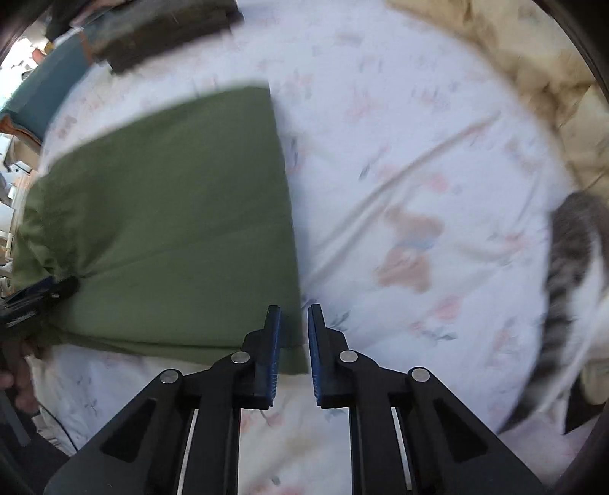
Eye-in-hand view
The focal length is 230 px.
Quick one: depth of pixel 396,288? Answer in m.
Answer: 0.166 m.
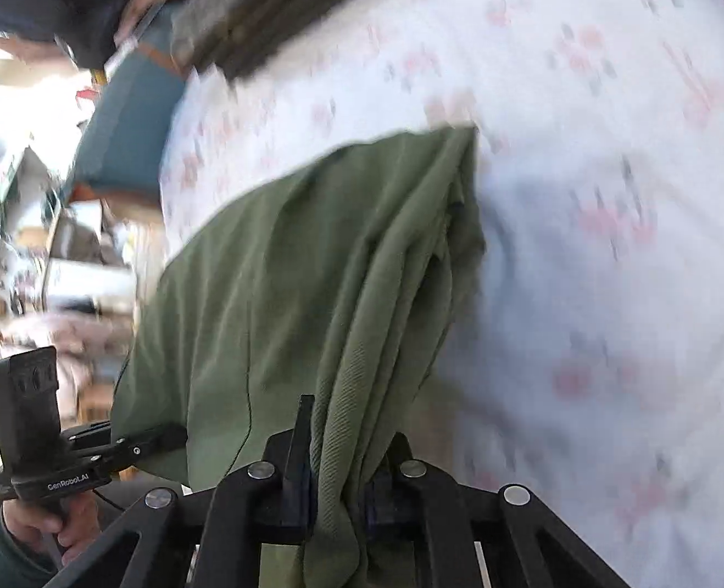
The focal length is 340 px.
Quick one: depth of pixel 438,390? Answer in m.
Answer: 0.181 m.
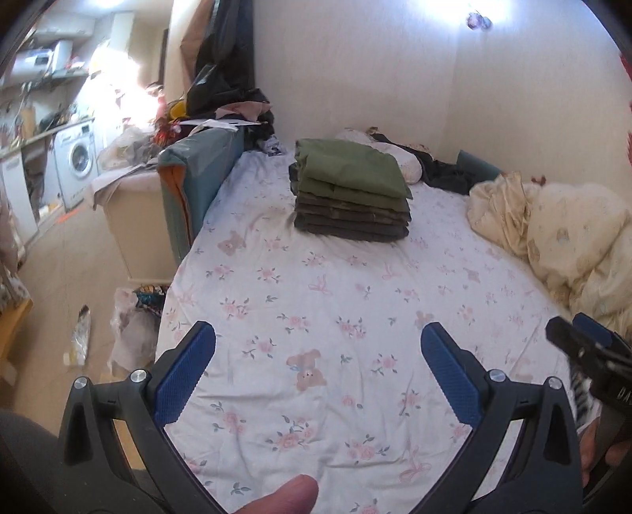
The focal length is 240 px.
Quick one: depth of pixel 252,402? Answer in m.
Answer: 0.254 m.
